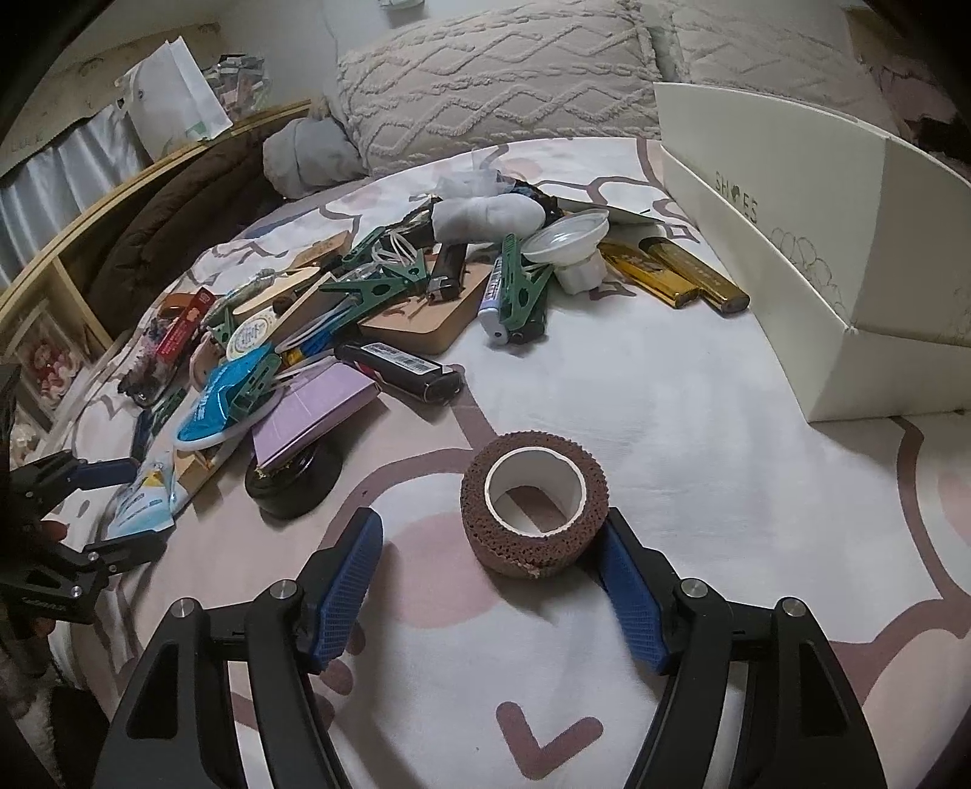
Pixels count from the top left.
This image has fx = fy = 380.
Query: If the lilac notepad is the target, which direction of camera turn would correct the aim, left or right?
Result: left
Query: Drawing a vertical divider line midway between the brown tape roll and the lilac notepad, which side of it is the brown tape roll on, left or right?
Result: right
